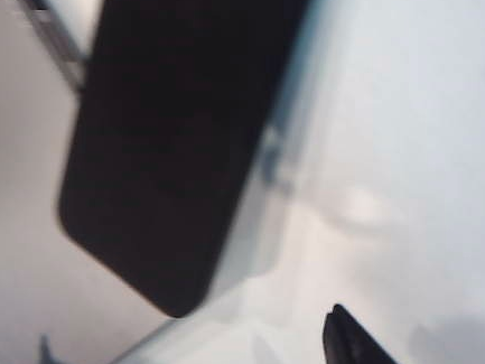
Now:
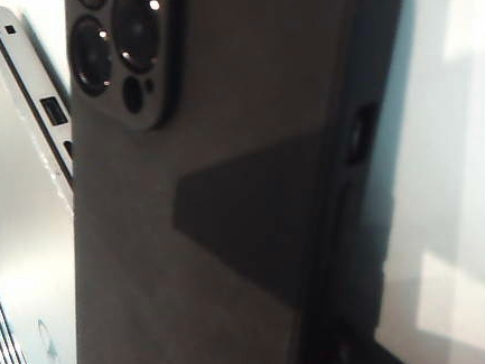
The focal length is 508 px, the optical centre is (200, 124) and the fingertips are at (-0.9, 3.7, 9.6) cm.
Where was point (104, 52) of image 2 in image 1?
out of view
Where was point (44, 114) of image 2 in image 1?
[26, 1]
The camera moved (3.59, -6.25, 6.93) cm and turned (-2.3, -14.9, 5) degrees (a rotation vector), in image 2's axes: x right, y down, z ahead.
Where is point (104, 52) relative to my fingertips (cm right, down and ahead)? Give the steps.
In image 1: out of view, so can't triangulate
Depth: about 10.8 cm
Right of the camera = (x - centre x) * depth / focal length = (104 - 200) * 10.8 / 508 = -2.0 cm
Down from the camera = (y - centre y) * depth / focal length = (52 - 124) * 10.8 / 508 = -1.5 cm
Offset = (right, down, depth) - fingertips = (-2.0, -1.5, 10.8) - (-0.9, 3.7, 9.6) = (-1.1, -5.2, 1.2) cm
Between the fingers? no
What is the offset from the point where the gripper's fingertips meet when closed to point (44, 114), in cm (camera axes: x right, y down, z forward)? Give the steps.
In image 1: (26, 1)
Lens distortion: small
With the camera's turn undone = (26, 1) rotated by (2.3, 14.9, -5) degrees = (153, -4)
Shift in y = -4 - 114 = -118 px
Pixels from centre = -4 - 124 = -128 px
Depth = (focal length * move down - pixels from centre * move ahead) / shift = (508 * (-6.25) - (-128) * 6.93) / (-118) = (-3175 - (-887.04)) / (-118) = -2287.96 / (-118) = 19.4 cm
Right of the camera = (x - centre x) * depth / focal length = (44 - 200) * 19.4 / 508 = -6.0 cm
Down from the camera = (y - centre y) * depth / focal length = (114 - 124) * 19.4 / 508 = -0.4 cm
Offset = (right, down, depth) - fingertips = (-6.0, -0.4, 19.4) - (-0.9, 3.7, 9.6) = (-5.1, -4.1, 9.8) cm
Between the fingers? no
